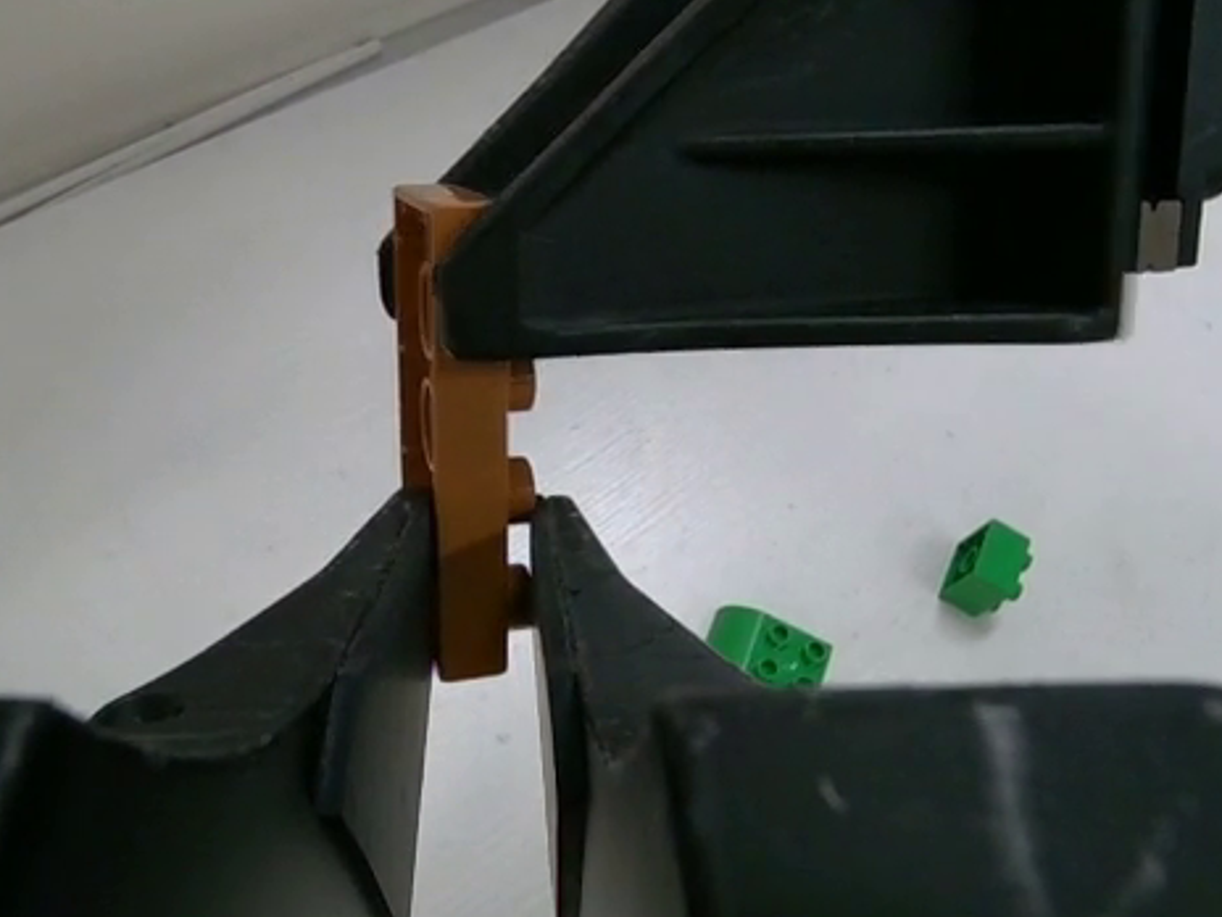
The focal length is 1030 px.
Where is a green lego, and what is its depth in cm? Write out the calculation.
Position in the image: (767, 649)
Edges: (711, 623), (823, 676)
Size in pixels = √((823 - 711)² + (676 - 623)²) = 124 px
True size ≈ 5.0 cm
Distance = focal length × true size / size in pixels = 1030 × 5.0 / 124 = 41.5 cm
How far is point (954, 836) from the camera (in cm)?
3.1
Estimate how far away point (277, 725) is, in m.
0.066
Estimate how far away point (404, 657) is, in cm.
10.2
